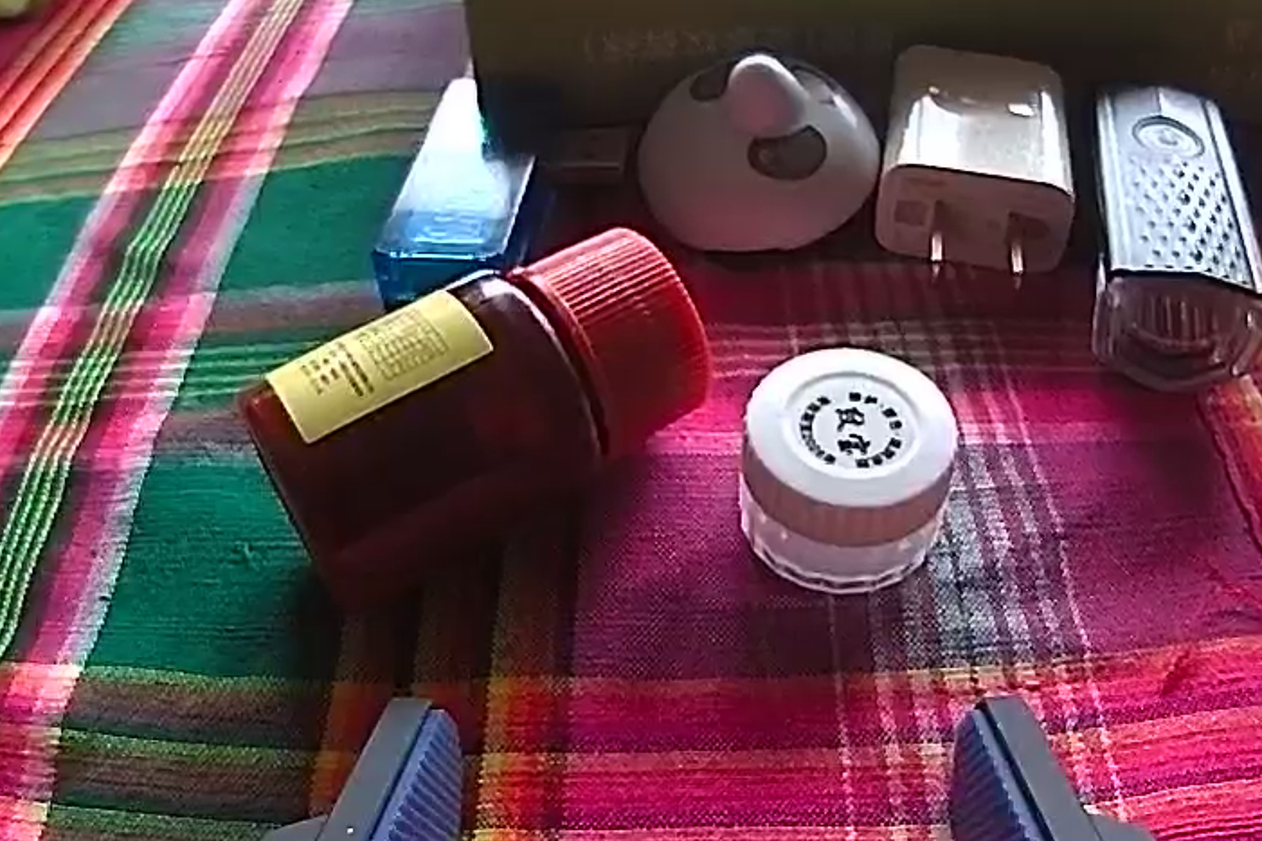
### In terms of actual physical length, which is longer, the charger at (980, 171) or the red cap at (631, 326)?
The charger.

### On screen, is the red cap at (631, 326) positioned down or up compared with the charger?
Down.

### Taking the red cap at (631, 326) as the fixed target, in which direction, right or left, must the charger travel within the frame?
Left.

